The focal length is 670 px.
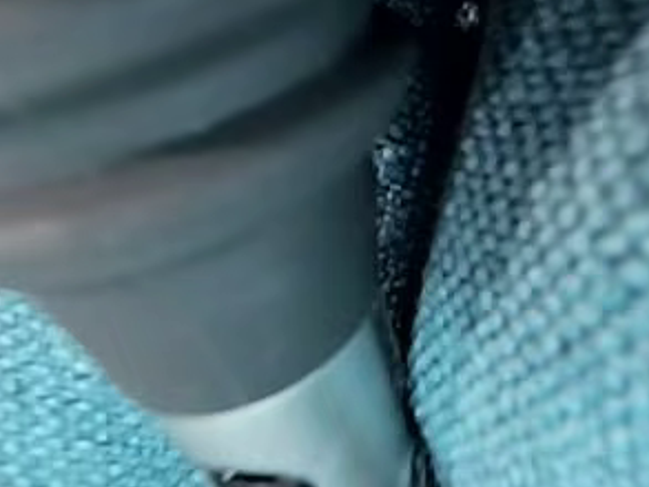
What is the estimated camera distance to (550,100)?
0.062 m

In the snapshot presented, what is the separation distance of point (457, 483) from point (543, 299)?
30 millimetres

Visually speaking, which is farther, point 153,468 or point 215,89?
point 153,468

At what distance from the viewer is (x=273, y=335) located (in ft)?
0.233

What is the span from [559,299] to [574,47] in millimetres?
25

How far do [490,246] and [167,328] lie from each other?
0.107 ft

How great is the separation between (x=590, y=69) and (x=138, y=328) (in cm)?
4.9

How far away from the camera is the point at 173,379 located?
7.4cm

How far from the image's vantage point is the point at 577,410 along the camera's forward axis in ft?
0.211

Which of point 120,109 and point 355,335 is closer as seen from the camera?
point 120,109

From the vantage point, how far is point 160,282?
64 mm

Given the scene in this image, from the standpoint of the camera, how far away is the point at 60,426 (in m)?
0.088

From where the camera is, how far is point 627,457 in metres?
0.062

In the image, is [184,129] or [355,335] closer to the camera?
[184,129]

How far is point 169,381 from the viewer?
0.074m

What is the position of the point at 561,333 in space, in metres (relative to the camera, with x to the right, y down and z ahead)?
(0.023, 0.009, 0.063)

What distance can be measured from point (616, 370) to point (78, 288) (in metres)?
0.048

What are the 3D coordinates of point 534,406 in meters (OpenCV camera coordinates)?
(0.021, 0.017, 0.068)

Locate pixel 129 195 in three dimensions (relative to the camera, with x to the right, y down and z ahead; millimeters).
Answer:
(-15, -4, 58)

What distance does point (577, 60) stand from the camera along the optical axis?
60 mm

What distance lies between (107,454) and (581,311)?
2.34 inches
